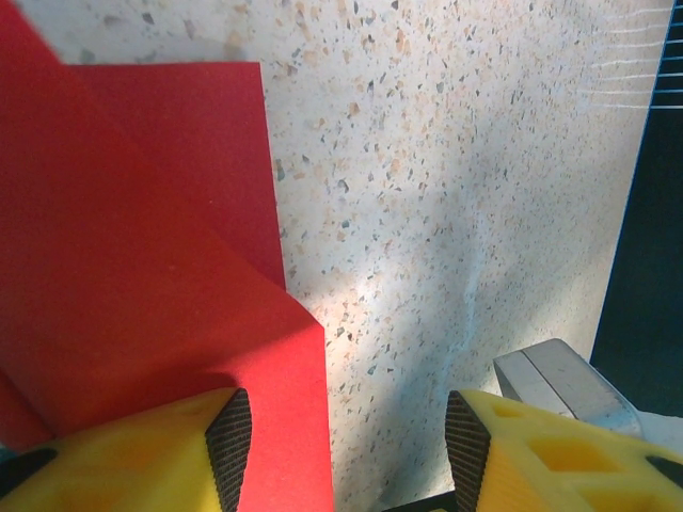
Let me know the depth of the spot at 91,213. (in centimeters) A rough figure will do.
6 centimeters
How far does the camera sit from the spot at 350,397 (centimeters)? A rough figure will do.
13 centimeters
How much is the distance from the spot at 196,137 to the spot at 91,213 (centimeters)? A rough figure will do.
2 centimeters
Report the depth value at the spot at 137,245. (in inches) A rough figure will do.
3 inches
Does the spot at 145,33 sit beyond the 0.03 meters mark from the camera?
yes
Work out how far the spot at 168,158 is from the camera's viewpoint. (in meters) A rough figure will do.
0.07 meters
